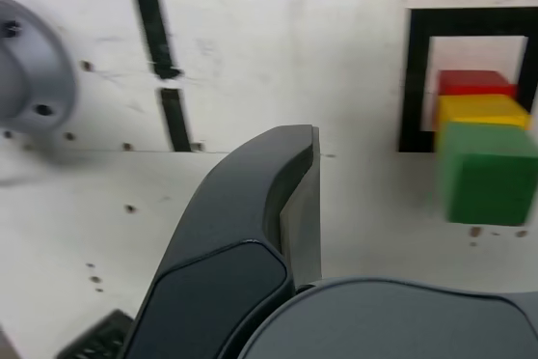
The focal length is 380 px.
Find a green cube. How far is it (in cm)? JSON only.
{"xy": [492, 164], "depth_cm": 17.1}
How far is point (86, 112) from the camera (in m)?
0.31
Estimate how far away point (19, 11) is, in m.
0.27
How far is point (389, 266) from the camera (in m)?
0.36
